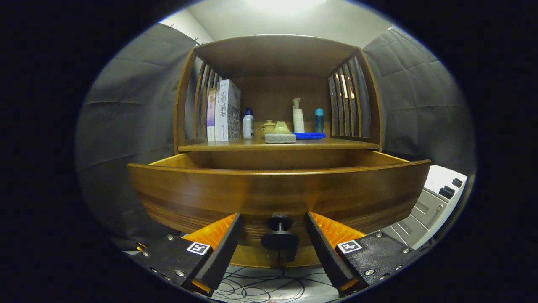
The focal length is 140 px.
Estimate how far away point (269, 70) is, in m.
0.515
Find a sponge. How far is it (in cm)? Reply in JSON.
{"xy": [273, 138], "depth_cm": 30.6}
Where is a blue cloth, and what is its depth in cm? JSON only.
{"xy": [303, 136], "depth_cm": 46.1}
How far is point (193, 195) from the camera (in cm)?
14.3
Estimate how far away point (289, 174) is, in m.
0.135
